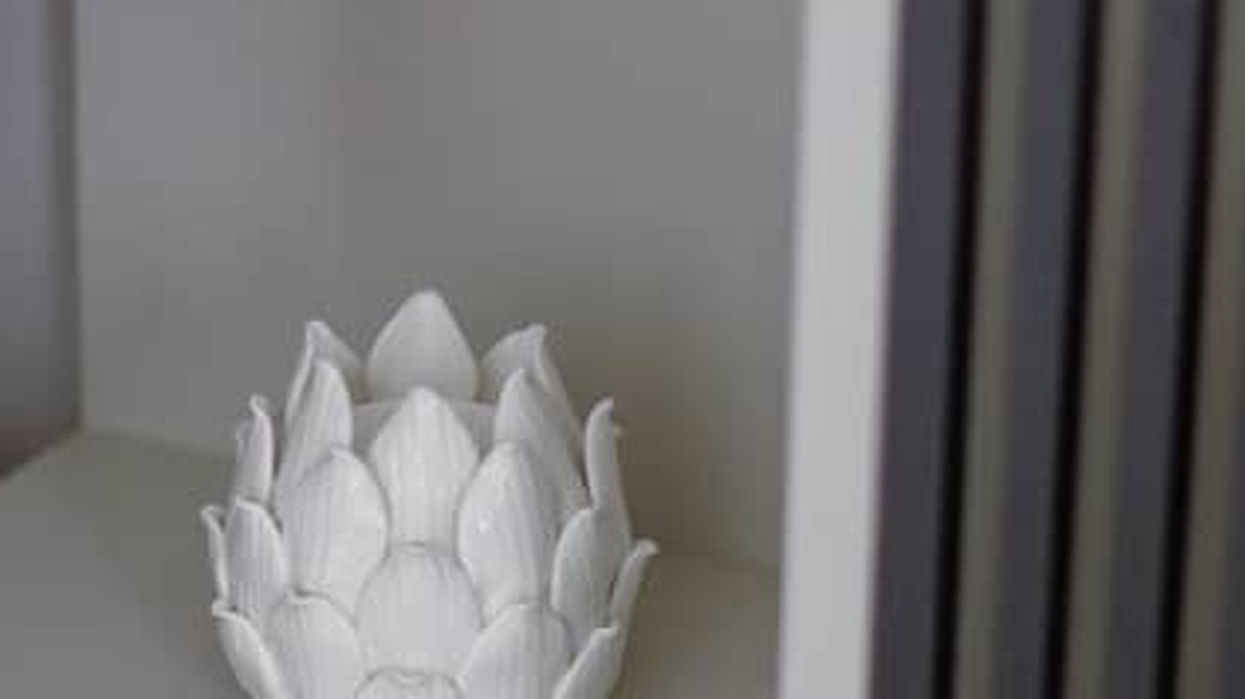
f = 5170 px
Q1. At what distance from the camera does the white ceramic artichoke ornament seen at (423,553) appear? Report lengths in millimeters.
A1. It's roughly 1455 mm from the lens.

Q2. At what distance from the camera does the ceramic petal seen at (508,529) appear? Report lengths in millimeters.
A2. It's roughly 1468 mm from the lens.

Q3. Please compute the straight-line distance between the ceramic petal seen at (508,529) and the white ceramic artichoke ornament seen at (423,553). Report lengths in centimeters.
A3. It's about 2.9 cm.

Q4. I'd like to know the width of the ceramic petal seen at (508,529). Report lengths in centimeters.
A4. 2.8 cm, roughly.

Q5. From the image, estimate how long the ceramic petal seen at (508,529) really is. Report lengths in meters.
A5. Somewhere around 0.047 m.

